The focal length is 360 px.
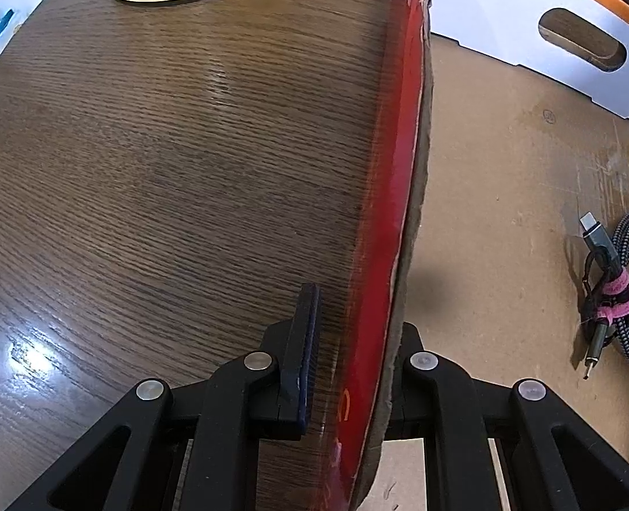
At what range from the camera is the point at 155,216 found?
0.445 ft

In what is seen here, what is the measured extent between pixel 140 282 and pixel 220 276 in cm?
3.4

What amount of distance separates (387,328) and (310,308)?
0.041 meters

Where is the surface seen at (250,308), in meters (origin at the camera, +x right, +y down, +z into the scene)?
(-0.024, 0.020, 0.132)

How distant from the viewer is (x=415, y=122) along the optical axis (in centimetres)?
7.4

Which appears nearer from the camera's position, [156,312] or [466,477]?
[466,477]

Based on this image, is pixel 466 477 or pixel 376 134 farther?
pixel 376 134

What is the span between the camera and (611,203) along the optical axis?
5.85 inches

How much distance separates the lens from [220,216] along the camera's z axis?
0.137m

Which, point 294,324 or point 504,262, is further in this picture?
point 504,262

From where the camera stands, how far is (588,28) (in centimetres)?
17.8

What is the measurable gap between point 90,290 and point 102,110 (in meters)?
0.087

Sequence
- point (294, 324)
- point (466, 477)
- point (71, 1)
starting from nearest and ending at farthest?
point (466, 477)
point (294, 324)
point (71, 1)

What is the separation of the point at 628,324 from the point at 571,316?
33mm

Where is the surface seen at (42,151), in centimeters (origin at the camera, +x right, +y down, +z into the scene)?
(-14.2, -4.6, 13.8)

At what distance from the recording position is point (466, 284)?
137mm

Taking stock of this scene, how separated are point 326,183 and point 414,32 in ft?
0.237

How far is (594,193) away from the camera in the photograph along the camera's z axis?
149mm

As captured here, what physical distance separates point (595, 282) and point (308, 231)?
5.73 inches

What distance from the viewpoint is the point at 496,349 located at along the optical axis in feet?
0.435

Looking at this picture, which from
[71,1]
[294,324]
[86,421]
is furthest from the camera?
[71,1]

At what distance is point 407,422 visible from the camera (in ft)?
0.232

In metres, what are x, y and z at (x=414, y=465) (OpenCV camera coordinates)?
(0.038, 0.087, 0.123)
